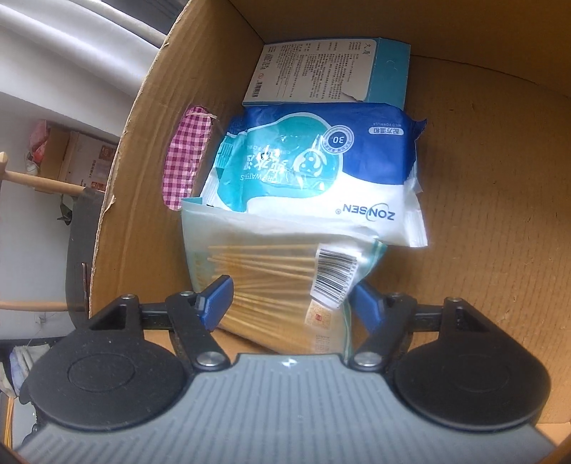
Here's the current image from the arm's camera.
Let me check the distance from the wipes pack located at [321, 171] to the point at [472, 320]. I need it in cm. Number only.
11.2
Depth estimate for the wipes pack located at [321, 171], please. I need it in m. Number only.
0.152
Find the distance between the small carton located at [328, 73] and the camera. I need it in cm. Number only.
17.8
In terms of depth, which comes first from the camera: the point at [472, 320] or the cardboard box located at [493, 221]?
point at [472, 320]
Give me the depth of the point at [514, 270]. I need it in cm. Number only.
13.4
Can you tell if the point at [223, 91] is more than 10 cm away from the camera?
Yes
